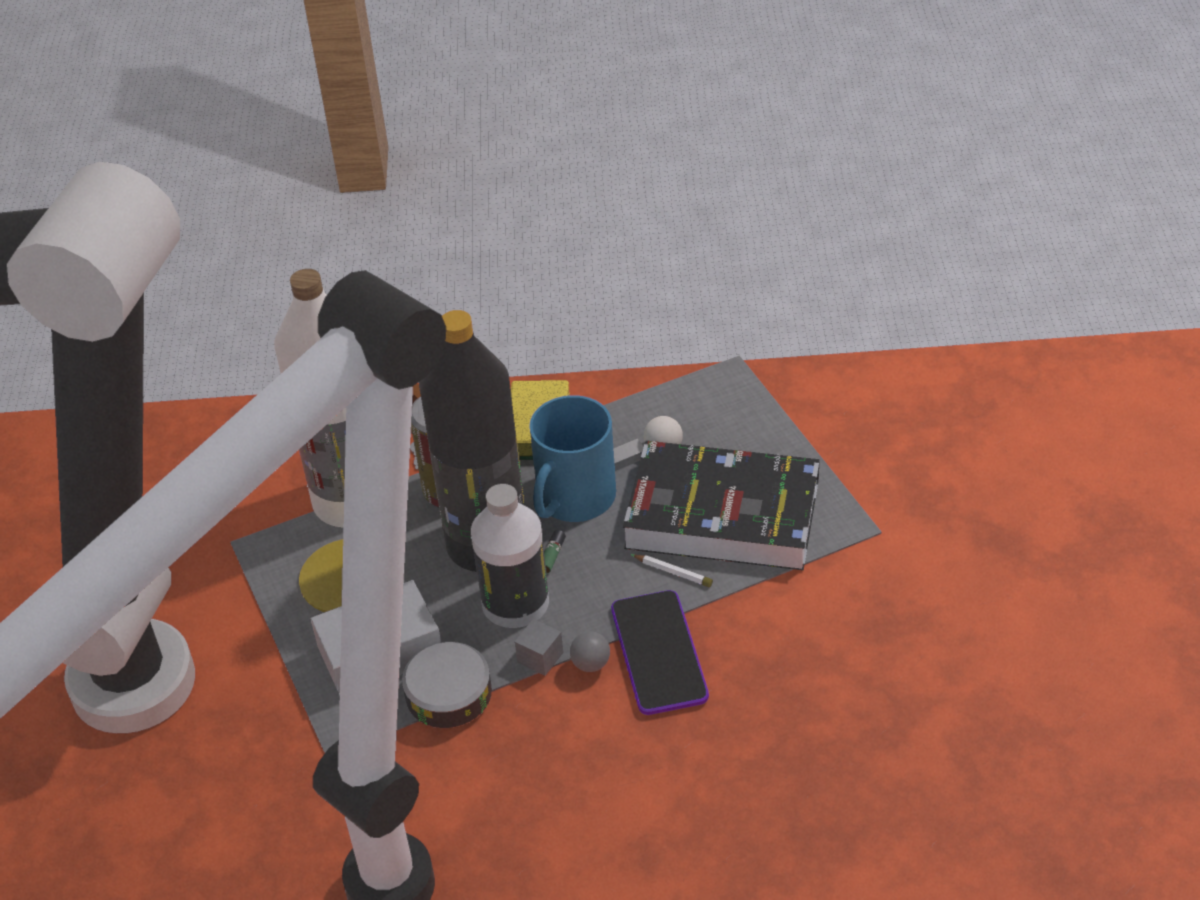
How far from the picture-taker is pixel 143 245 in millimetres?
1376

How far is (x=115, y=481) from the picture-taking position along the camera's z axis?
155.7cm

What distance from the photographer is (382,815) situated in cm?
151.5

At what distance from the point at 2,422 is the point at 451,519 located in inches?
23.69

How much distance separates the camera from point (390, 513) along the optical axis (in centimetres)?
134.5

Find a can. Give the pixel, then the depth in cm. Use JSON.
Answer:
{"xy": [447, 685], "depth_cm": 176.3}

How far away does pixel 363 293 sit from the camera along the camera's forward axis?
125.7 centimetres

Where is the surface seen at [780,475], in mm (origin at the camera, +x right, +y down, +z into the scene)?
(191, 27, 1938)

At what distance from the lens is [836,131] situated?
3776 millimetres

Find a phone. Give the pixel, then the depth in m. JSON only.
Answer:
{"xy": [659, 652], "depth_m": 1.812}

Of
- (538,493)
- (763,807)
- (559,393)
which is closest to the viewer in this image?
(763,807)

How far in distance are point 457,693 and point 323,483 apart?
30.0 cm

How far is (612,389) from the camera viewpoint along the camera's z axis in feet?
6.886

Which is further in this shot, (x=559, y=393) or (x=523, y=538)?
(x=559, y=393)

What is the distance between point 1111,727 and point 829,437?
464 millimetres

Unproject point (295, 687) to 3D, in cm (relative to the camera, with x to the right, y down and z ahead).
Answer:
(-30.2, 23.6, 181.6)

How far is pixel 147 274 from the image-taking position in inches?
54.60

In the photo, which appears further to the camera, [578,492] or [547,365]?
[547,365]

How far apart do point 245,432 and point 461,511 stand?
24.70 inches
